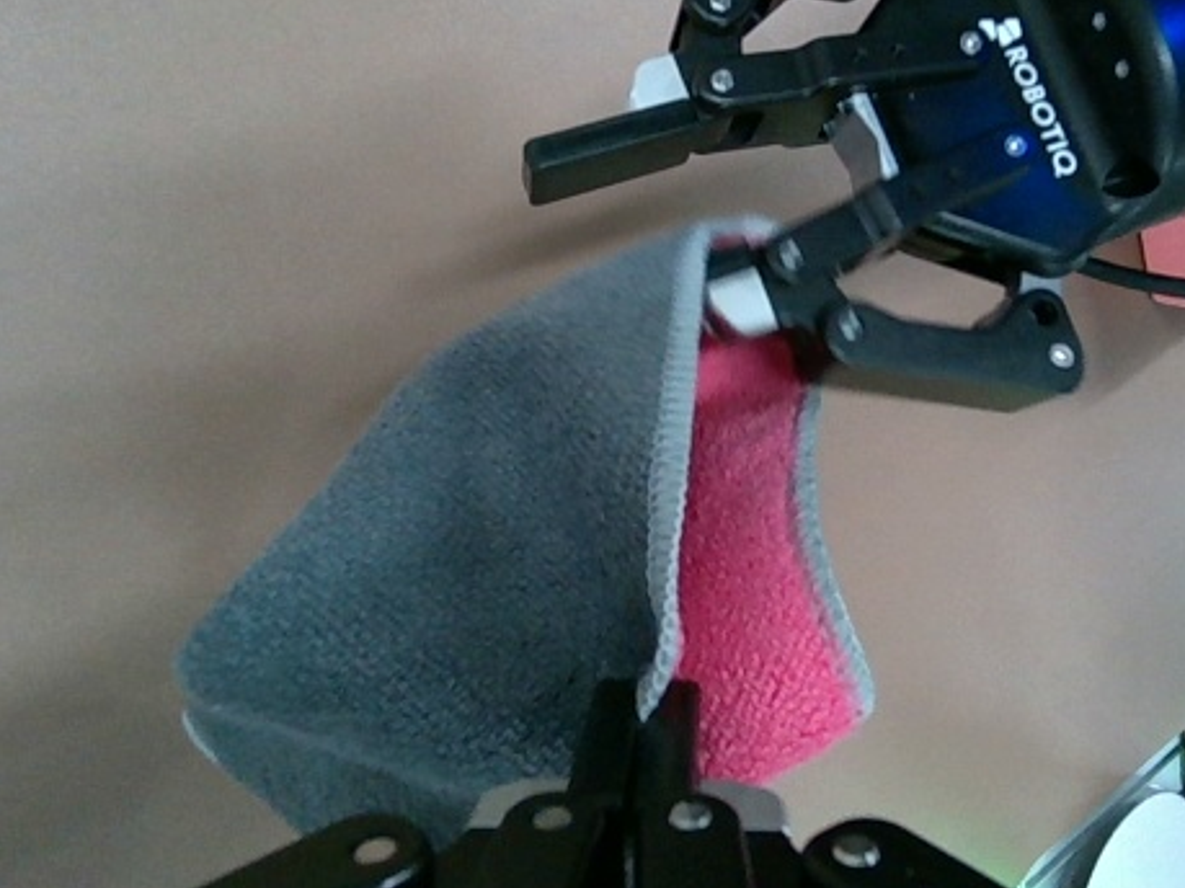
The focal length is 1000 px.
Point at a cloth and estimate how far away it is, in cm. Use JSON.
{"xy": [546, 558], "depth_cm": 17.5}
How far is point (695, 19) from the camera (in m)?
0.230
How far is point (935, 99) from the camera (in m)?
0.229
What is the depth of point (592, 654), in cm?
16.5
